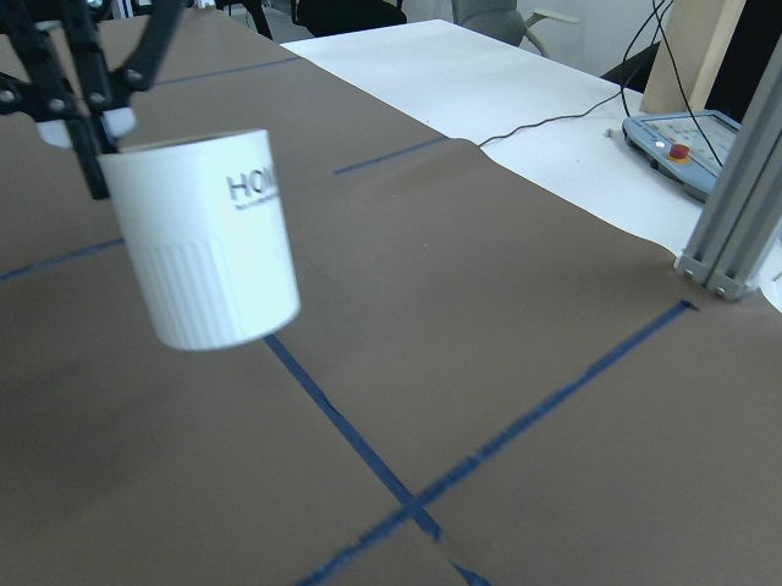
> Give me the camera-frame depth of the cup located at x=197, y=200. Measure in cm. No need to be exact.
roughly 28 cm
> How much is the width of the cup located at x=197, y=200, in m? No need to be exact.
roughly 0.08 m
